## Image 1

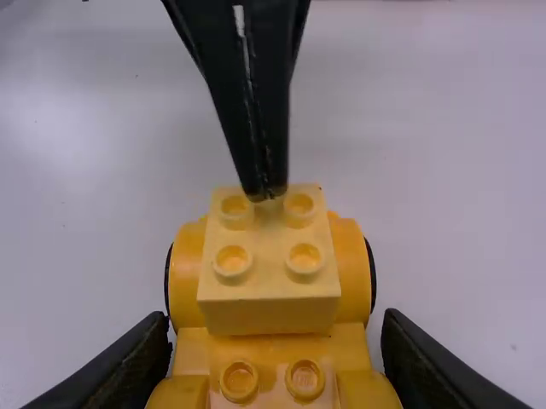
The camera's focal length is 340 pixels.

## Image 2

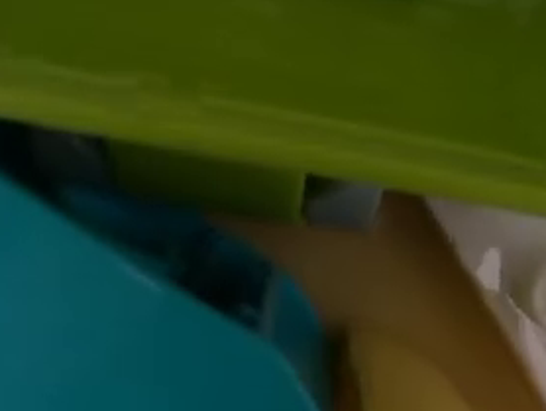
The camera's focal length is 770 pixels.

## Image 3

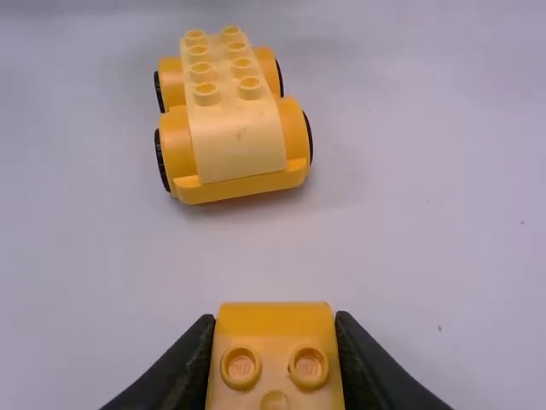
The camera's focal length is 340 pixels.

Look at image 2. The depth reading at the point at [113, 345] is 6.3 centimetres.
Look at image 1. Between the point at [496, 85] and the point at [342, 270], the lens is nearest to the point at [342, 270].
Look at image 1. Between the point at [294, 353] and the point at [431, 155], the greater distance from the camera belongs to the point at [431, 155].
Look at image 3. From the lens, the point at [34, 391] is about 9.8 centimetres away.
